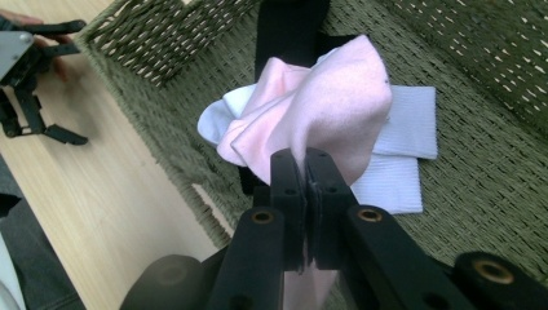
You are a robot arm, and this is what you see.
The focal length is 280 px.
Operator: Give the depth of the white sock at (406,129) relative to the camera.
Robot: Its depth is about 25.3 centimeters.
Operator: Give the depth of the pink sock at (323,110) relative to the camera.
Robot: Its depth is about 11.0 centimeters.
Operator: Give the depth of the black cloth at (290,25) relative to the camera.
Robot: Its depth is about 29.1 centimeters.
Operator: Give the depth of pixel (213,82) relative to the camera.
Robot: Its depth is about 31.5 centimeters.
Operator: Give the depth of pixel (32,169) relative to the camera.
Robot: Its depth is about 35.6 centimeters.
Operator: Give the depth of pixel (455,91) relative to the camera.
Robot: Its depth is about 26.4 centimeters.
